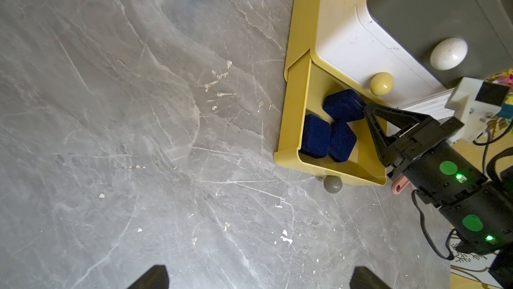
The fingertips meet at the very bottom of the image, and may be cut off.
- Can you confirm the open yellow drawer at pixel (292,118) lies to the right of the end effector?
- Yep
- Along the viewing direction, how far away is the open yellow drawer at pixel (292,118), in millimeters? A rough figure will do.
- 277 mm
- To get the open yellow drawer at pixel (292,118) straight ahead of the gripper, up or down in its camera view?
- Up
